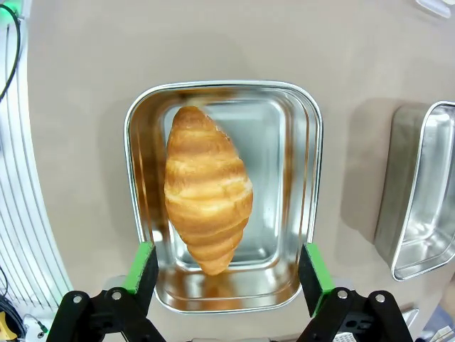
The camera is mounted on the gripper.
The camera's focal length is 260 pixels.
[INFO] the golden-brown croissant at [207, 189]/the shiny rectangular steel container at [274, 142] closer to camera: The golden-brown croissant.
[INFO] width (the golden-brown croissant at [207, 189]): 7 centimetres.
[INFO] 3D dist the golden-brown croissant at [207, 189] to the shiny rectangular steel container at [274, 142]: 7 centimetres.
